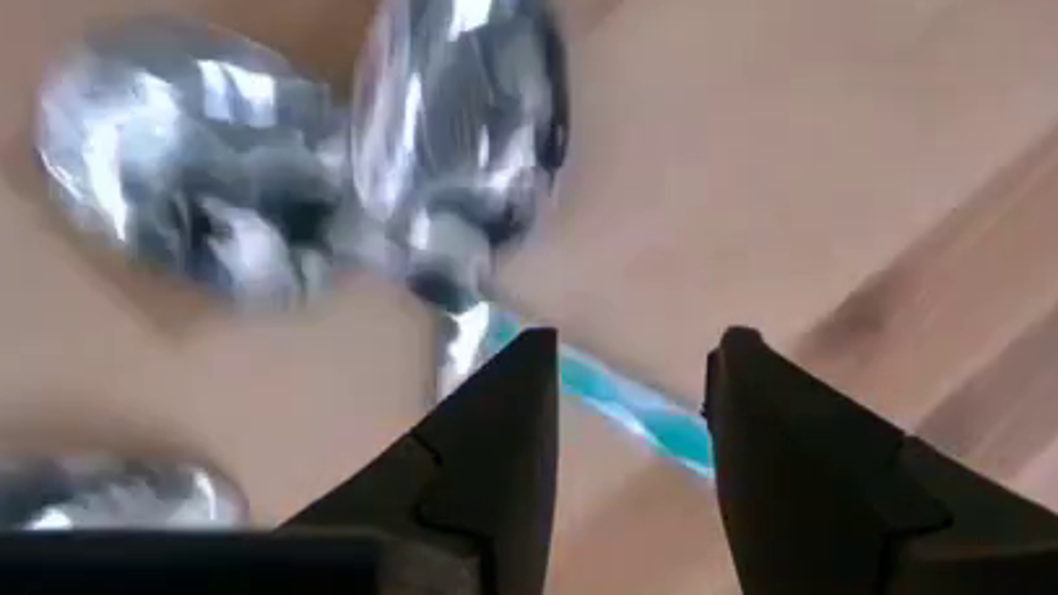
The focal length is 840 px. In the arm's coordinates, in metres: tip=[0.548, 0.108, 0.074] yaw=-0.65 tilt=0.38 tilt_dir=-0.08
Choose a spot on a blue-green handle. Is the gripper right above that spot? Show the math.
Blue-green handle: at (606, 396)
Where the gripper would land: (498, 268)
Gap right in the image ≈ 0.026 m
Gap up in the image ≈ -0.032 m
Image right, in the arm's axes = (cos(yaw), sin(yaw)) = (cos(-0.65), sin(-0.65)) = (0.796, -0.605)
Image up, in the arm's axes = (-sin(yaw), cos(yaw)) = (0.605, 0.796)
Move = gap right * image right + gap up * image up = 0.026 * (0.796, -0.605) + (-0.032) * (0.605, 0.796) = (0.001, -0.041) m
Goal = tip + move = (0.548, 0.108) + (0.001, -0.041) = (0.549, 0.067) m
Distance to move = sqrt(0.001^2 + (-0.041)^2) = 0.041 m
Lined up (within 0.02 m)? 0.041 >= 0.02, so no
